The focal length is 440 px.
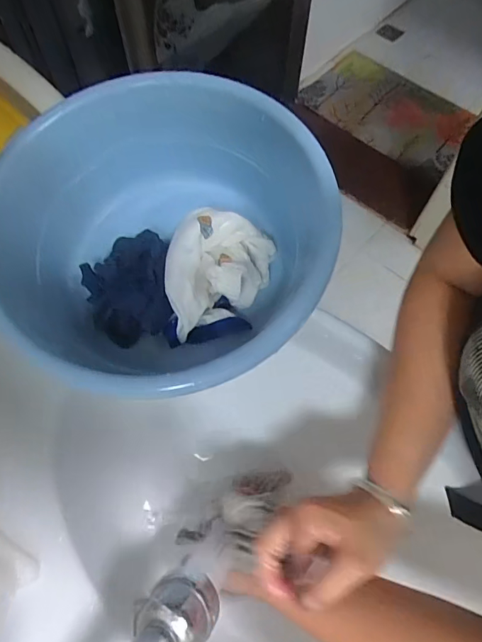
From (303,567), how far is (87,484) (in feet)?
0.914

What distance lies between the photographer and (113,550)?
50.0 cm

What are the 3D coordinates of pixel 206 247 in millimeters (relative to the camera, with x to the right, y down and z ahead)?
(-37, -80, 475)

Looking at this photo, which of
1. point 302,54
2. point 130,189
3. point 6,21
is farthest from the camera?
point 302,54

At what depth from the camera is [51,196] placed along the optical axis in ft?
1.799

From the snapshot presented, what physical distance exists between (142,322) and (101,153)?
20.7 centimetres

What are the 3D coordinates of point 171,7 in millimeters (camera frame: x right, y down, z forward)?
(-165, -742, 1032)

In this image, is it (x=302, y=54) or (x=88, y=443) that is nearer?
(x=88, y=443)

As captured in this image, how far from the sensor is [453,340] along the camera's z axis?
355 mm

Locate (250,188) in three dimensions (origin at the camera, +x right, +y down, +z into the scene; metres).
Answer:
(0.012, -0.165, 0.541)

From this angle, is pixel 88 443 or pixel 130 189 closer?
pixel 88 443

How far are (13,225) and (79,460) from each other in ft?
0.997

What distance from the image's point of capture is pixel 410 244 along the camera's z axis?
4.932 feet

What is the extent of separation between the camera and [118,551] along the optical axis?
1.646 ft

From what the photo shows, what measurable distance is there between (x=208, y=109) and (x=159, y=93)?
53 millimetres

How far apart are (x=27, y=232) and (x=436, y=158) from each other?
1.699 metres

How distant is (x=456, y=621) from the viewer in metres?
0.315

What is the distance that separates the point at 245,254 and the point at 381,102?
1.791 metres

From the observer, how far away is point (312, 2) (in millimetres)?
1702

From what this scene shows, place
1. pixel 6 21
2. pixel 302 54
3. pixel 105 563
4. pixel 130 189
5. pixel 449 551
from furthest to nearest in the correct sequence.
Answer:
pixel 302 54 → pixel 6 21 → pixel 130 189 → pixel 105 563 → pixel 449 551

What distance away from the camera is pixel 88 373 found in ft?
1.174

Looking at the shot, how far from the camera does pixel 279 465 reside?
55.2cm
